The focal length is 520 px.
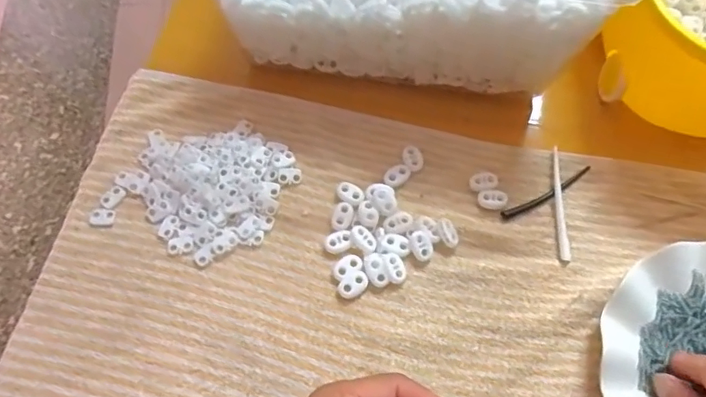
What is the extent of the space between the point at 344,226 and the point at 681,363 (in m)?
0.235

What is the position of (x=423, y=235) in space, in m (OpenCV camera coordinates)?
(0.052, 0.027, 0.379)

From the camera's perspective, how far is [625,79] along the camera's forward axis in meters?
0.413

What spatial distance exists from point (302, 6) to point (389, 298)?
0.217 metres

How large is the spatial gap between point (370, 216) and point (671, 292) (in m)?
0.216

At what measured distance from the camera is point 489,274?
0.375 metres

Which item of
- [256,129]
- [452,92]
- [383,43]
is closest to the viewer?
[383,43]

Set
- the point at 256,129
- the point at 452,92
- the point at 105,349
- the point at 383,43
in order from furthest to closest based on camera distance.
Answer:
the point at 452,92
the point at 256,129
the point at 383,43
the point at 105,349

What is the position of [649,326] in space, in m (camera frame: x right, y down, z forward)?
(0.201, 0.087, 0.351)

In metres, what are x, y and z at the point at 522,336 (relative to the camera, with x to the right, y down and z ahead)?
(0.117, 0.095, 0.356)

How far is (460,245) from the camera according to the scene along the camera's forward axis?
1.250 ft

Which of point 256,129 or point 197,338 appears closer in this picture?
point 197,338

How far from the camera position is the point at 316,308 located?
364 millimetres

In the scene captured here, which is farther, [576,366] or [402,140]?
[402,140]

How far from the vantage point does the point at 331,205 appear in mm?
400

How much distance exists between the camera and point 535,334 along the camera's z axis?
0.356 metres

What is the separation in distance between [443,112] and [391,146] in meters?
0.221

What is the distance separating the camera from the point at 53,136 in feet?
3.282

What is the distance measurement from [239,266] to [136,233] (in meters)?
0.084

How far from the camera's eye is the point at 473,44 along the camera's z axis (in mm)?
379

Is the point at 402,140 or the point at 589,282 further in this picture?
the point at 402,140

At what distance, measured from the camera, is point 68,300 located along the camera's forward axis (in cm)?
36.4

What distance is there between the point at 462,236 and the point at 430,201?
0.121 ft
